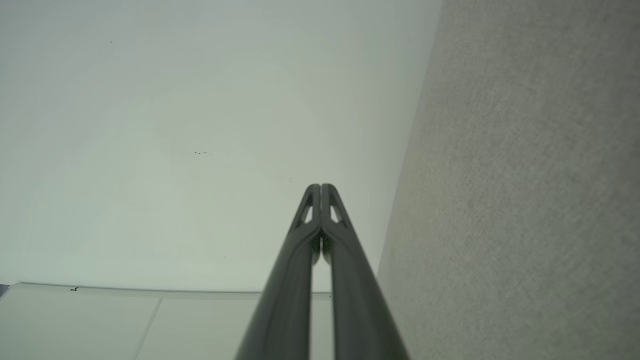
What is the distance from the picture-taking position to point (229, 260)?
826 mm

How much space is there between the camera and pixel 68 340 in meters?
0.704

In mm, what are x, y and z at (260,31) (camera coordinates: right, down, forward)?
(-121, -303, 506)

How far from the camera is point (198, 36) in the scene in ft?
1.675

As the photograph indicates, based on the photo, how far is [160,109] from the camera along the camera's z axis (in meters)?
0.577

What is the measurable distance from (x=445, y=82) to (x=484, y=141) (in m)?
0.098

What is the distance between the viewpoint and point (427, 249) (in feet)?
0.976

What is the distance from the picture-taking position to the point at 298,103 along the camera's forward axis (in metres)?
0.586

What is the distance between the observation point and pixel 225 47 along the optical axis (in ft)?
1.717

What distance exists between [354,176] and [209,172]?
396mm

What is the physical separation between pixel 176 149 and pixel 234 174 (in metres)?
0.156

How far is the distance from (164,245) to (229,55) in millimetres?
646

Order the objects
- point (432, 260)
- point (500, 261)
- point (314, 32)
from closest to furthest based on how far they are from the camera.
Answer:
point (500, 261) → point (432, 260) → point (314, 32)

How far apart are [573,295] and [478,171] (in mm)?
106

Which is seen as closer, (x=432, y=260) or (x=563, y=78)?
(x=563, y=78)

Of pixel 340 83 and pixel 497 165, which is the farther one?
pixel 340 83

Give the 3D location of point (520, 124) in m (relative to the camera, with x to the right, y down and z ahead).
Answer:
(0.136, -0.035, 0.161)

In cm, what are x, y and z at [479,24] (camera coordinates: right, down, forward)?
(13.8, -13.0, 20.2)

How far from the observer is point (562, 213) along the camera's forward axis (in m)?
0.132

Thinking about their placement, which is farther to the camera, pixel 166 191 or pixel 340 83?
pixel 166 191

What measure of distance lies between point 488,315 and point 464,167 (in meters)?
0.125

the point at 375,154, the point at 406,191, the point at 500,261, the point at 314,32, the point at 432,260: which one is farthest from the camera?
the point at 375,154

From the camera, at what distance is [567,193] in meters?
0.129
